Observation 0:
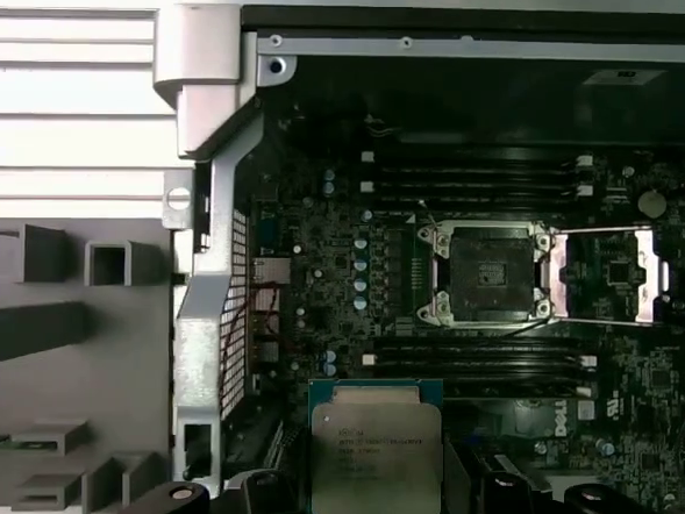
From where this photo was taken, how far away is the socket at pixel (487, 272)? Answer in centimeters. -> 32.0
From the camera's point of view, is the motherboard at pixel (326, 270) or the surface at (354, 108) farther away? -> motherboard at pixel (326, 270)
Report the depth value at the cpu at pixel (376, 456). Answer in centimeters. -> 14.9
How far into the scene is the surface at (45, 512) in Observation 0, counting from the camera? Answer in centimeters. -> 33.2
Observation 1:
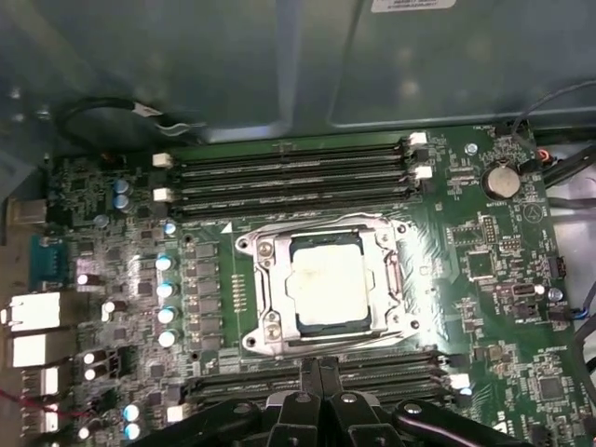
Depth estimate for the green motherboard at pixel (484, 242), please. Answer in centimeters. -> 22.5
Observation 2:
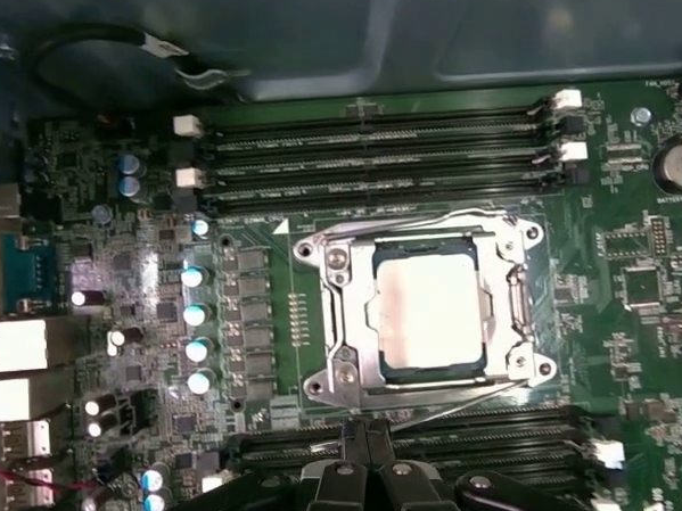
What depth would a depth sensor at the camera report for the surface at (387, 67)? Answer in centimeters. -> 17.5
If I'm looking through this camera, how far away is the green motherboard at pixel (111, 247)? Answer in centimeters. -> 18.5
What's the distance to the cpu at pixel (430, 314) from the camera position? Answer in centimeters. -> 17.9
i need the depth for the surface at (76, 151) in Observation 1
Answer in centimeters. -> 21.5
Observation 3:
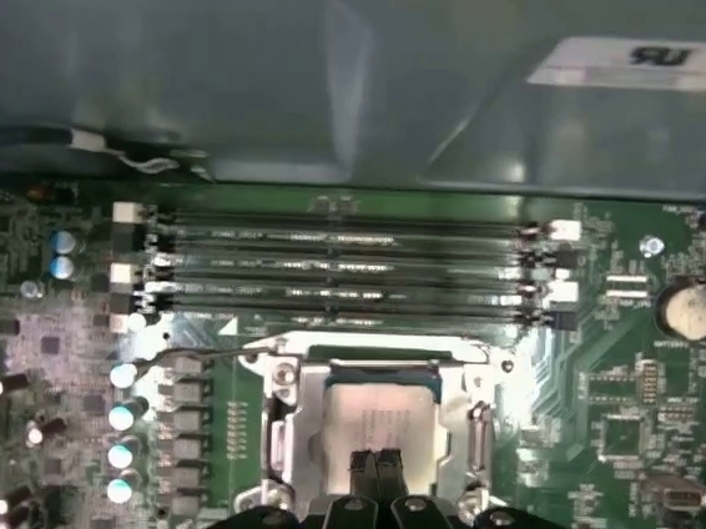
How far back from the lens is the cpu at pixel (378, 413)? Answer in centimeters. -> 17.4
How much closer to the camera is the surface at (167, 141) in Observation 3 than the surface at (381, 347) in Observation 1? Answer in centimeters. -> 6.7
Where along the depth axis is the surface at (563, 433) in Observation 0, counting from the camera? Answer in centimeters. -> 31.6
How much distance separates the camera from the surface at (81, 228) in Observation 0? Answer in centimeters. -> 33.9
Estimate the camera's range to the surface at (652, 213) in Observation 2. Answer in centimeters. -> 19.3
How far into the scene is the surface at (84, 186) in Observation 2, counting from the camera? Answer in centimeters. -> 18.6
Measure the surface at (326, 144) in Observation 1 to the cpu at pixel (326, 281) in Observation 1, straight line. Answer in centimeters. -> 8.5
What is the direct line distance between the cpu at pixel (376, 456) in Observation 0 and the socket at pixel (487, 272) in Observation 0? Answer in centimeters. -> 20.1
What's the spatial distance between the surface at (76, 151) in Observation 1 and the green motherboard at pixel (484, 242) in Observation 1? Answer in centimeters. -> 25.1
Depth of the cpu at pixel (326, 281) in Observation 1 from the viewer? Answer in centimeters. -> 20.9
